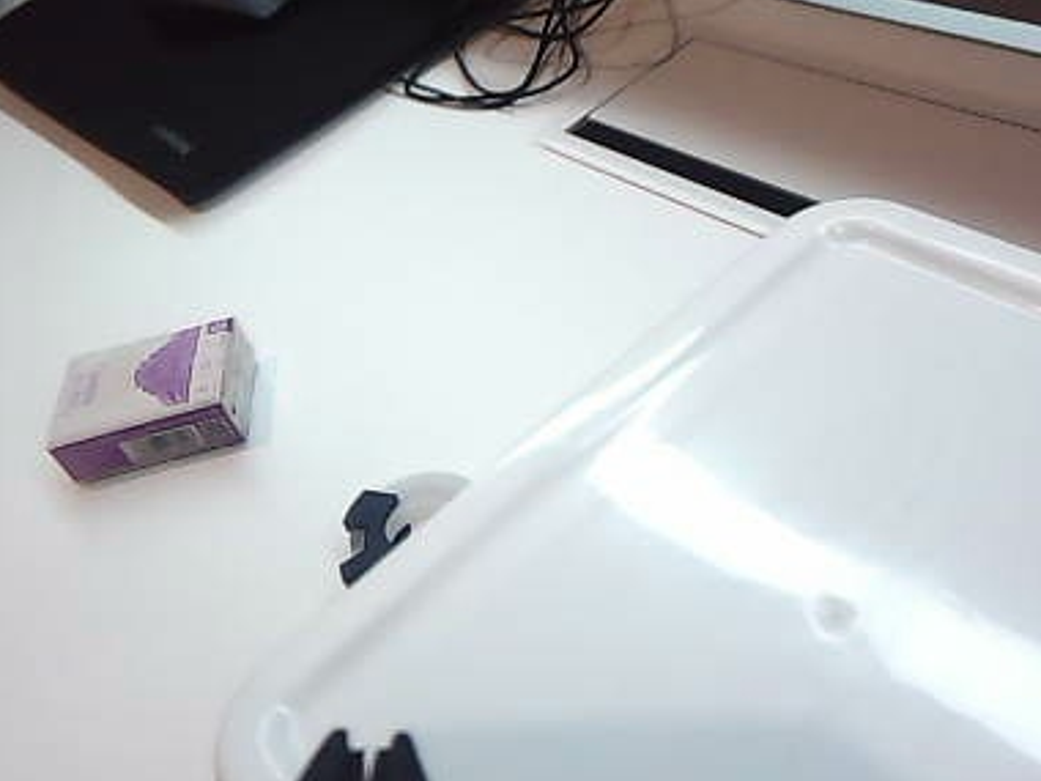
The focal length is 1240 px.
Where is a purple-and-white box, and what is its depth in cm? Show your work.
Pixel: (165, 398)
Opposite edges: (49, 428), (253, 374)
Apparent size = √((253 - 49)² + (428 - 374)²) = 211 px
Physical size ≈ 8.3 cm
Depth = focal length × physical size / apparent size = 1240 × 8.3 / 211 = 48.8 cm
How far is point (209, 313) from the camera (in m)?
0.583
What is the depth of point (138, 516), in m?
0.488
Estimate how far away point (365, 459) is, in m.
0.476
